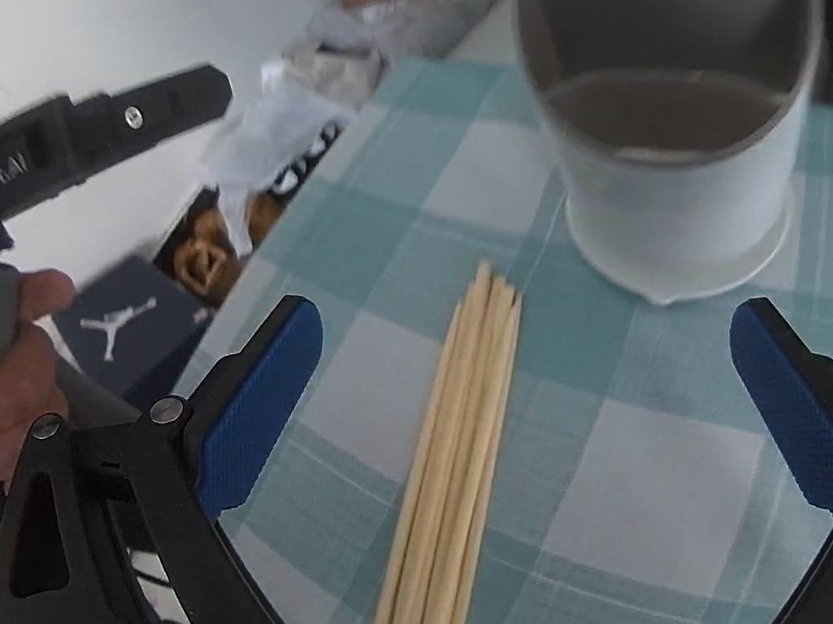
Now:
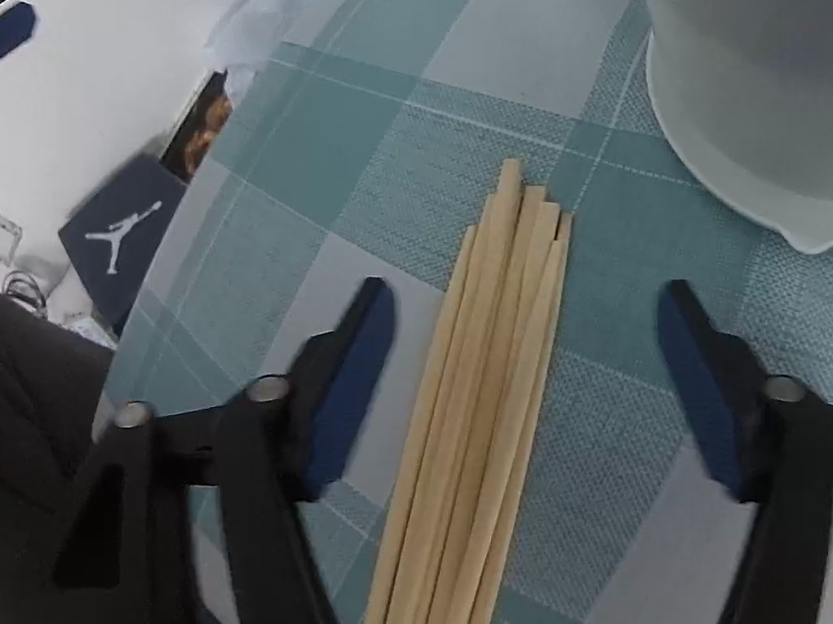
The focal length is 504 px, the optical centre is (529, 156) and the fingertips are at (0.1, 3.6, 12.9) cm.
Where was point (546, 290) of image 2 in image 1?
[507, 337]
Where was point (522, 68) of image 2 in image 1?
[489, 202]
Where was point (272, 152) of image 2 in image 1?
[312, 255]
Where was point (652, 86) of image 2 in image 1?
[569, 215]
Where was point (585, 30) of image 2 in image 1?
[530, 178]
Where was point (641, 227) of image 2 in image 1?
[565, 298]
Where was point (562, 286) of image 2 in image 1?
[517, 335]
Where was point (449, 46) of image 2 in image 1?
[440, 187]
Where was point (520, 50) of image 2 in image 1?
[488, 191]
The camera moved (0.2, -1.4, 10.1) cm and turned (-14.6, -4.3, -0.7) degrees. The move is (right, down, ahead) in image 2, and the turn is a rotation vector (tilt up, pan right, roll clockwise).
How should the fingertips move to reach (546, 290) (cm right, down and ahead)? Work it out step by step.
In image 1: (507, 337)
Lens distortion: too large to triangulate
Estimated depth: about 14.3 cm
Right of the camera = (x - centre x) * depth / focal length = (546 - 529) * 14.3 / 504 = 0.5 cm
Down from the camera = (y - centre y) * depth / focal length = (290 - 156) * 14.3 / 504 = 3.8 cm
Offset = (right, down, depth) - fingertips = (0.5, 3.8, 14.3) - (0.1, 3.6, 12.9) = (0.4, 0.2, 1.4) cm
Would the fingertips close on that exact spot? maybe
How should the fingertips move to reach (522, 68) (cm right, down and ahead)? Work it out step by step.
In image 1: (489, 202)
Lens distortion: small
With the camera's turn undone = (489, 202) rotated by (14.6, 4.3, 0.7) degrees = (527, 72)
Parallax in x = 527 - 522 = 5 px, too small to triangulate
Estimated depth: about 19.0 cm
Right of the camera = (x - centre x) * depth / focal length = (522 - 529) * 19.0 / 504 = -0.3 cm
Down from the camera = (y - centre y) * depth / focal length = (68 - 156) * 19.0 / 504 = -3.3 cm
Offset = (right, down, depth) - fingertips = (-0.3, -3.3, 19.0) - (0.1, 3.6, 12.9) = (-0.4, -6.9, 6.1) cm
Would the fingertips close on that exact spot? no
